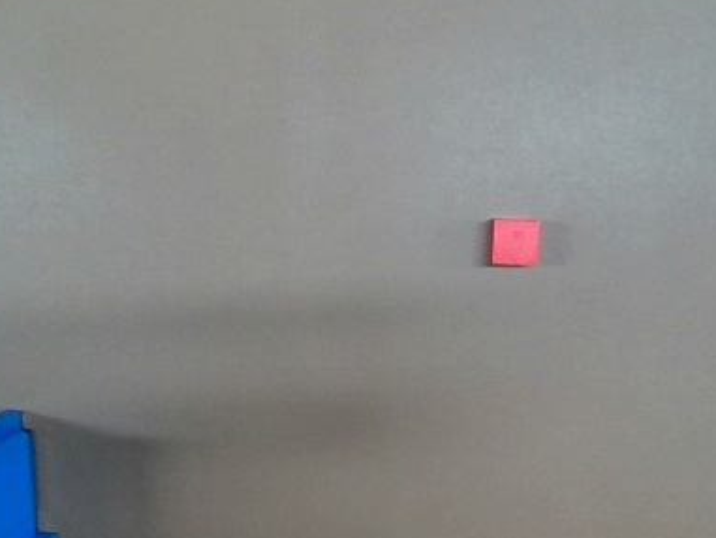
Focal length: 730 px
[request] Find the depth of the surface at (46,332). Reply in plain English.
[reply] Measured from the camera, the surface at (46,332) is 0.648 m away.
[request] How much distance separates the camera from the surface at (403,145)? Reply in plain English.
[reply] Measured from the camera, the surface at (403,145) is 0.594 m away.
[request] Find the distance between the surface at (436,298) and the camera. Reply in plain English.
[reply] From where the picture was taken, the surface at (436,298) is about 0.602 m away.
